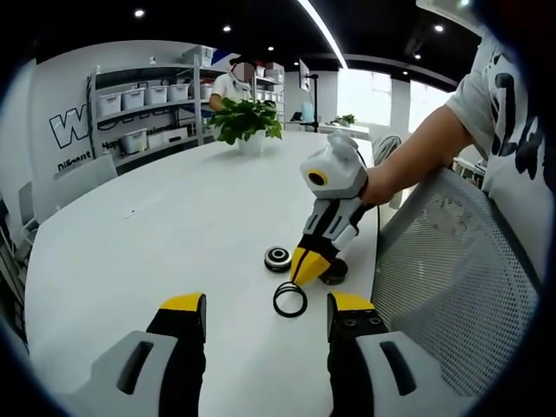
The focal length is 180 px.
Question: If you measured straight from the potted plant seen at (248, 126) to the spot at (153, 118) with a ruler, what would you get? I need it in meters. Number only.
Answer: 2.321

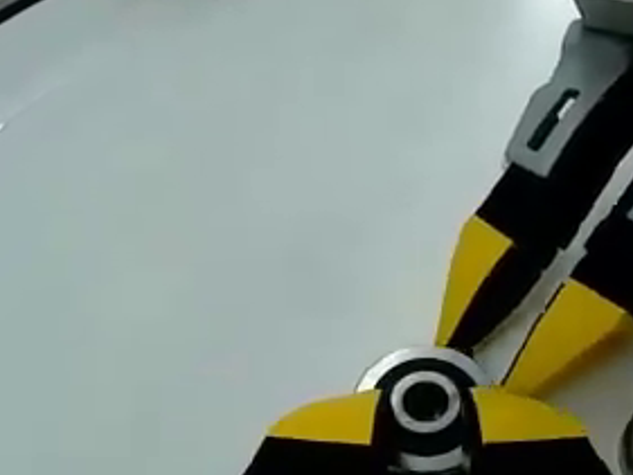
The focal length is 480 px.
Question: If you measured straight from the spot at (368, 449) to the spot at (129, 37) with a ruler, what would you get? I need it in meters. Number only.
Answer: 0.515

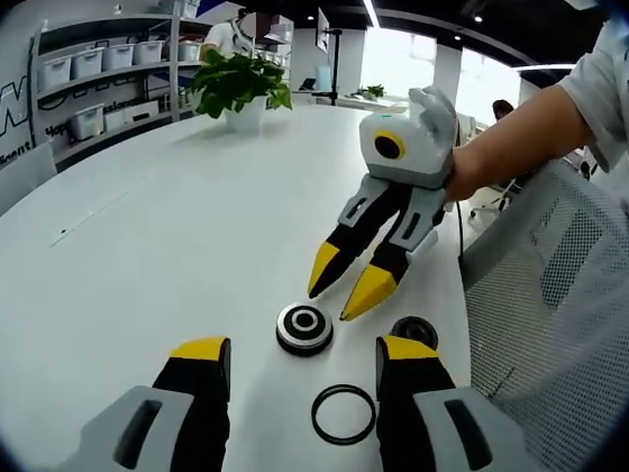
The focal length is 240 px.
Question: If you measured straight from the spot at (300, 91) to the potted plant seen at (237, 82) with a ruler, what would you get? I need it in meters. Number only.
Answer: 1.412

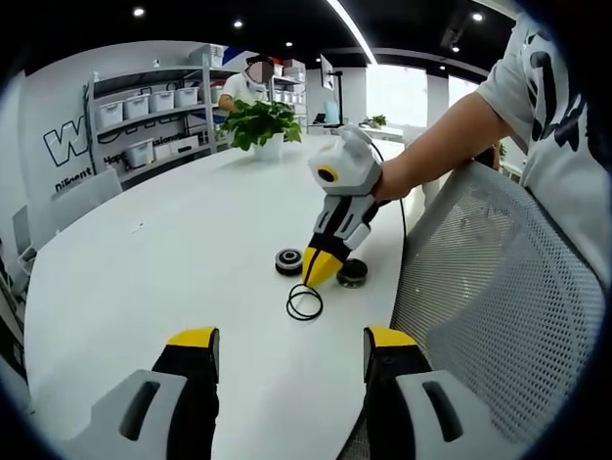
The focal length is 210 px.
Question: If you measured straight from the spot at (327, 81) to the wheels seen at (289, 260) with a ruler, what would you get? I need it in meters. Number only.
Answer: 2.178

